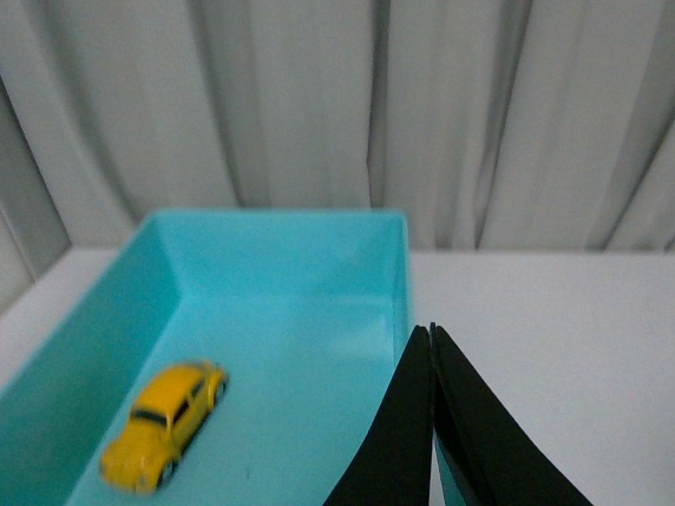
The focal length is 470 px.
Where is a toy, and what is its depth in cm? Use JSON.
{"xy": [166, 416], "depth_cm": 32.2}
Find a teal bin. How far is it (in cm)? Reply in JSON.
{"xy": [300, 337], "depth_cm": 44.1}
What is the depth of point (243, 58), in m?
0.436
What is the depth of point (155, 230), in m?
0.438
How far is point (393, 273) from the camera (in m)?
0.470
